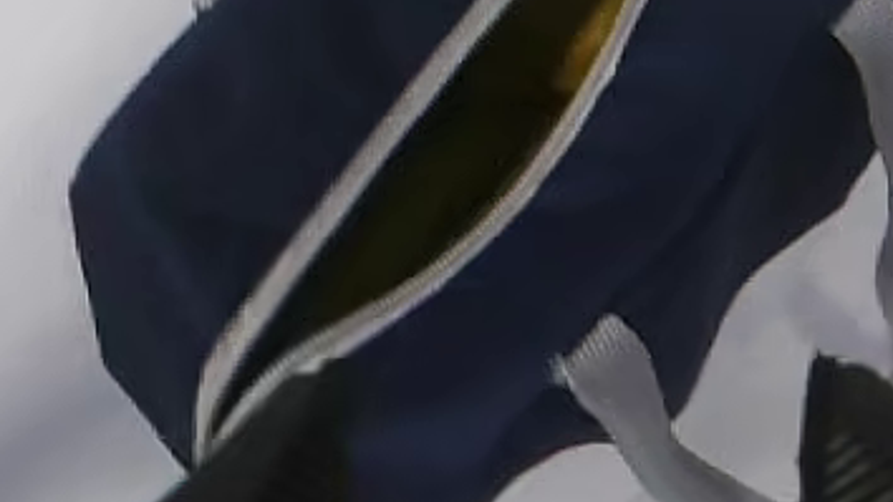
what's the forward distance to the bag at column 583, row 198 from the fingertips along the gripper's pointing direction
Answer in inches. Approx. 6.5 inches.
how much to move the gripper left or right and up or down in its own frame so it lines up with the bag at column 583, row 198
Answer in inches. 0.3 inches to the right / 1.9 inches down.
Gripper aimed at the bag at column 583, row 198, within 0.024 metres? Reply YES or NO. NO
